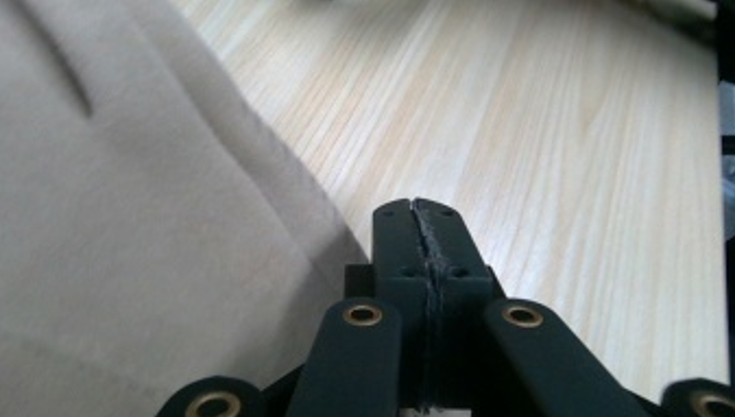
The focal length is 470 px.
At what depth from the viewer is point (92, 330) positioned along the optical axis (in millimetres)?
100

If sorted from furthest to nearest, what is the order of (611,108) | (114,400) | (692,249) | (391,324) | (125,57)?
1. (611,108)
2. (692,249)
3. (125,57)
4. (114,400)
5. (391,324)

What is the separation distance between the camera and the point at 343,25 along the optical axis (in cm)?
16.4

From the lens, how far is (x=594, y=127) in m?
0.19

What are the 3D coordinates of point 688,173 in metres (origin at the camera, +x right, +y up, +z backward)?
(0.134, 0.015, -0.195)

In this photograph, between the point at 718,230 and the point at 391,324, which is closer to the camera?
the point at 391,324

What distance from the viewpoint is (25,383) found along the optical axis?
9.2cm

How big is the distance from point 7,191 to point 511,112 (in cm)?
15.4

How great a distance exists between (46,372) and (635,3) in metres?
0.29

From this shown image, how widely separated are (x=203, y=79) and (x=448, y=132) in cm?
7.9

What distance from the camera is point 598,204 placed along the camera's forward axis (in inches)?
6.63

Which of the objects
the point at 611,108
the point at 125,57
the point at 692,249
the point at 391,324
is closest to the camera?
the point at 391,324

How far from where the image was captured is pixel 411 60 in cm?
16.8

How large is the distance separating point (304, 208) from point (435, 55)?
8.3cm

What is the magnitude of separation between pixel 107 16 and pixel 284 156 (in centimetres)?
6.5

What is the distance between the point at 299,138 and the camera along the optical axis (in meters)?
0.14

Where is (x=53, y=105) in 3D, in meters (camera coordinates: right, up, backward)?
(-0.079, 0.026, -0.118)

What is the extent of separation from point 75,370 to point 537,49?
193 mm

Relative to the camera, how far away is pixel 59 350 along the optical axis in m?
0.10

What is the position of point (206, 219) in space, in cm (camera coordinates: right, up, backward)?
(-4.1, -0.3, -11.9)

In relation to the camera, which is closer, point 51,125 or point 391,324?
point 391,324

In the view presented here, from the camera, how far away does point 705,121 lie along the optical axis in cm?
21.6

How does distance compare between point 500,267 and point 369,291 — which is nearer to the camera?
point 369,291
